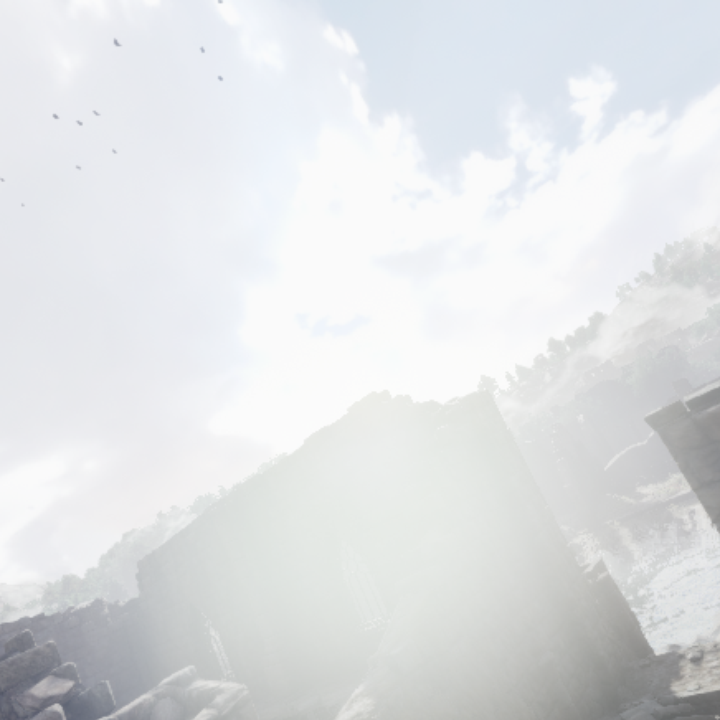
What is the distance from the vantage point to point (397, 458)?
14.3m

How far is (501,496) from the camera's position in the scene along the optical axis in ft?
39.3

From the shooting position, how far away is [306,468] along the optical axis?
53.5ft

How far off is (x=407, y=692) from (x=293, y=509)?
10056 mm

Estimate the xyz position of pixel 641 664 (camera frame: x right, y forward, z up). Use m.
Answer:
(6.30, 10.92, -6.89)

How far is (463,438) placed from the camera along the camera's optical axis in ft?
39.8

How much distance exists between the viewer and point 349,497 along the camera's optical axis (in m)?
15.3

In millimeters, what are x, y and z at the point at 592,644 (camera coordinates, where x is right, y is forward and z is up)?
(5121, 10843, -6353)

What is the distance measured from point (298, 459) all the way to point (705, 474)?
1112 cm

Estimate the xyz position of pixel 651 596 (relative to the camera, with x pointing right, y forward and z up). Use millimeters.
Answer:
(15350, 26077, -12648)

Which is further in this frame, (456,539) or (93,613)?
(93,613)

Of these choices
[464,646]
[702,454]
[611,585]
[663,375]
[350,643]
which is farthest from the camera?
[663,375]

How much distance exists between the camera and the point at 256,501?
17690 mm

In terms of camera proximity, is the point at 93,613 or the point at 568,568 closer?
the point at 568,568

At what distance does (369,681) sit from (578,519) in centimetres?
3966

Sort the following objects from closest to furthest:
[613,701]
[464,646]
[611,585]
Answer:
[464,646], [613,701], [611,585]

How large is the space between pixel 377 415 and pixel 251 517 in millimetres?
6595

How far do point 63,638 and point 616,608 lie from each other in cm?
2135

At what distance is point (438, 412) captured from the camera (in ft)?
43.6

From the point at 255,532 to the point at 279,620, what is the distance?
3.01 m

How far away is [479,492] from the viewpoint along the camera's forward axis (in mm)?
11419

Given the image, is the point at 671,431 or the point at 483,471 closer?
the point at 671,431

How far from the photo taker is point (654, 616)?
76.0 feet
